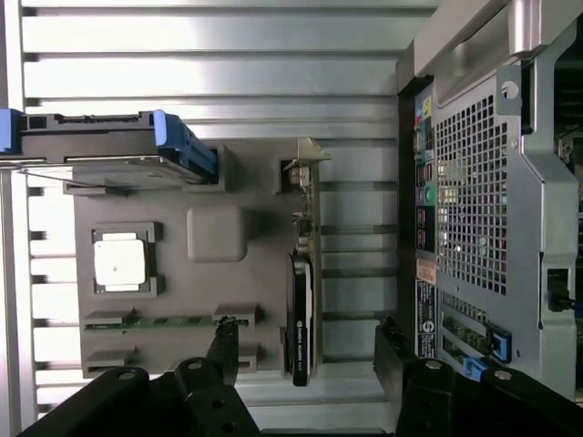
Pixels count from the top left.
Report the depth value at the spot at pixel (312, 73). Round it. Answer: The camera is 32 cm from the spot at pixel (312, 73).
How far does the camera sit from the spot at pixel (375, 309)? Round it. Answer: 33 cm from the camera.
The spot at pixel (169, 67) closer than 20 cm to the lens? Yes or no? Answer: no
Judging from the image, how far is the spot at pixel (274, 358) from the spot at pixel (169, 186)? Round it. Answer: It comes to 18 cm.
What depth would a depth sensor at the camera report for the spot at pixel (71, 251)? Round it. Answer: About 33 cm from the camera.
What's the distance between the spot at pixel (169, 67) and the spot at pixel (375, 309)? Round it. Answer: 29 cm or so.
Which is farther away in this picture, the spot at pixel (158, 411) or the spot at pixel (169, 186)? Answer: The spot at pixel (169, 186) is further away.
